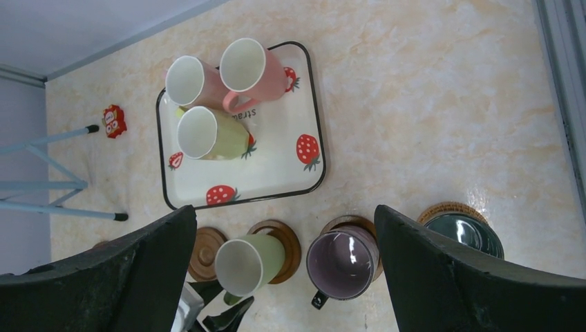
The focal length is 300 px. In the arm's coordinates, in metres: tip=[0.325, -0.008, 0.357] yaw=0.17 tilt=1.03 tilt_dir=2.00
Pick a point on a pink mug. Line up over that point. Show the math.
Pink mug: at (253, 75)
Going straight down, the gripper lands at: (377, 202)
Offset right in the image ≈ -0.180 m
Offset up in the image ≈ 0.203 m
Image right, in the arm's axes = (cos(yaw), sin(yaw)) = (cos(0.17), sin(0.17)) = (0.986, 0.169)
Image up, in the arm's axes = (-sin(yaw), cos(yaw)) = (-0.169, 0.986)
Move = offset right * image right + offset up * image up = -0.180 * (0.986, 0.169) + 0.203 * (-0.169, 0.986) = (-0.212, 0.170) m
Goal = tip + move = (0.325, -0.008) + (-0.212, 0.170) = (0.113, 0.162) m
Distance to move = sqrt((-0.212)^2 + 0.170^2) = 0.272 m
Lined up already (within 0.02 m)? 0.272 >= 0.02, so no
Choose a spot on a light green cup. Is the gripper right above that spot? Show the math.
Light green cup: at (212, 135)
Going straight down, the gripper lands at: (377, 202)
Offset right in the image ≈ -0.237 m
Offset up in the image ≈ 0.106 m
Image right, in the arm's axes = (cos(yaw), sin(yaw)) = (cos(0.17), sin(0.17)) = (0.986, 0.169)
Image up, in the arm's axes = (-sin(yaw), cos(yaw)) = (-0.169, 0.986)
Move = offset right * image right + offset up * image up = -0.237 * (0.986, 0.169) + 0.106 * (-0.169, 0.986) = (-0.252, 0.064) m
Goal = tip + move = (0.325, -0.008) + (-0.252, 0.064) = (0.073, 0.056) m
Distance to move = sqrt((-0.252)^2 + 0.064^2) = 0.260 m
Lined up (within 0.02 m)? 0.260 >= 0.02, so no
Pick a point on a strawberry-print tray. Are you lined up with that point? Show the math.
Strawberry-print tray: at (279, 171)
Going straight down, the gripper lands at: (377, 202)
Offset right in the image ≈ -0.167 m
Offset up in the image ≈ 0.055 m
Image right, in the arm's axes = (cos(yaw), sin(yaw)) = (cos(0.17), sin(0.17)) = (0.986, 0.169)
Image up, in the arm's axes = (-sin(yaw), cos(yaw)) = (-0.169, 0.986)
Move = offset right * image right + offset up * image up = -0.167 * (0.986, 0.169) + 0.055 * (-0.169, 0.986) = (-0.174, 0.026) m
Goal = tip + move = (0.325, -0.008) + (-0.174, 0.026) = (0.151, 0.018) m
Distance to move = sqrt((-0.174)^2 + 0.026^2) = 0.176 m
Lined up (within 0.02 m)? 0.176 >= 0.02, so no
